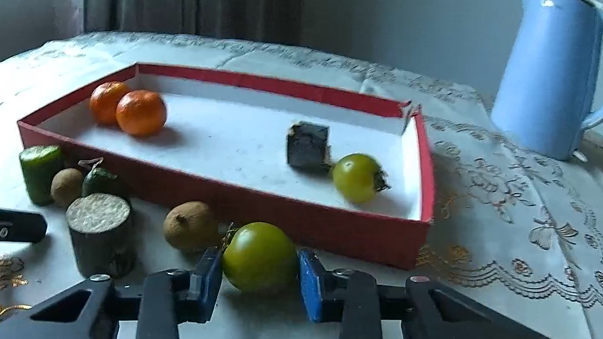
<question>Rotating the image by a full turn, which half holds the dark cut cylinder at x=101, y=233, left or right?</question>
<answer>left</answer>
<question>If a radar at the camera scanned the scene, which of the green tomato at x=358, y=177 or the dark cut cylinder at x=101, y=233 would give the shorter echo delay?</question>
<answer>the dark cut cylinder</answer>
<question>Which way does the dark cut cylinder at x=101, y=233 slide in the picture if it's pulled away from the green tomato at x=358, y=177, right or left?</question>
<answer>left</answer>
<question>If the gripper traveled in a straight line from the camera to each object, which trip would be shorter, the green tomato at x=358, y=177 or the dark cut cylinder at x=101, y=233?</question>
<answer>the dark cut cylinder</answer>
